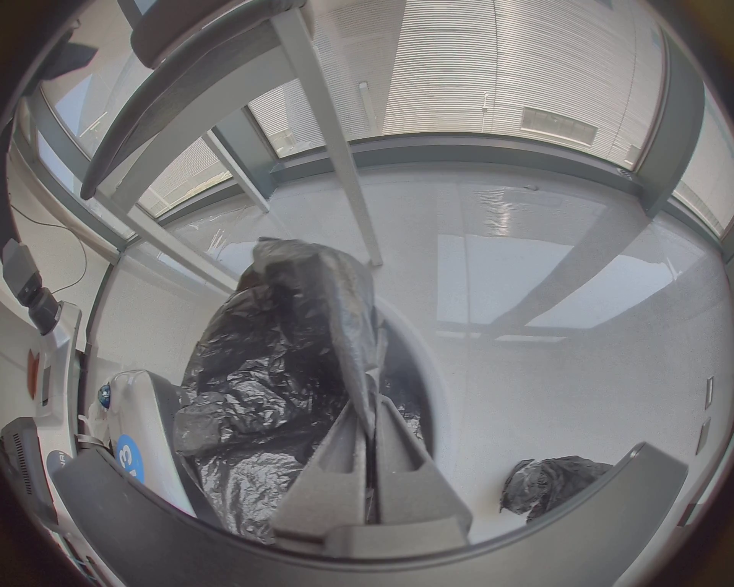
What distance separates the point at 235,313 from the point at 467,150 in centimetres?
67.6

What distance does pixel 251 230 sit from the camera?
0.62 meters

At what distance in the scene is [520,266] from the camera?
0.35 meters

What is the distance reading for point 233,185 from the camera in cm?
71.2

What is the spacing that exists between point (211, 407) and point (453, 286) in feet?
1.32

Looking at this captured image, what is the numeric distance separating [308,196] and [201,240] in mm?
563

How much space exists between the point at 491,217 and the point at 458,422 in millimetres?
442

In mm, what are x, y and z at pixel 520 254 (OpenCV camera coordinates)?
(333, -83, 355)

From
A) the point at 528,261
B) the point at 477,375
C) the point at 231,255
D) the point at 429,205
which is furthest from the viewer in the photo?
the point at 231,255

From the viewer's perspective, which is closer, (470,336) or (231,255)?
(470,336)

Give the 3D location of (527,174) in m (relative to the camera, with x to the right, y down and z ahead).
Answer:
(0.481, -0.352, 0.431)

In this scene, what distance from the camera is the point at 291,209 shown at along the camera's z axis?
0.60 m

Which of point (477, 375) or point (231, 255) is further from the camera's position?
point (231, 255)

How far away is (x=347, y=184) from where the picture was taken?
246 mm

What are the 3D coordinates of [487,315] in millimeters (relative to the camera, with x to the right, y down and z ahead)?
(224, 42, 328)

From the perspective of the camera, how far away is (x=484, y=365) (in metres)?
0.30

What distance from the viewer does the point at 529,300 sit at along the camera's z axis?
0.32m

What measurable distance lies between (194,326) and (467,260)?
0.79 meters

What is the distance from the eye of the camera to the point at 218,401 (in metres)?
0.13

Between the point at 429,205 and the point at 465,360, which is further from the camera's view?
the point at 429,205

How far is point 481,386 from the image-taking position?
0.930ft

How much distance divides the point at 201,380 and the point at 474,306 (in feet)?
1.33

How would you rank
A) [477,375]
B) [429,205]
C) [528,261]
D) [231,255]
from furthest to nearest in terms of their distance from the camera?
[231,255], [429,205], [528,261], [477,375]
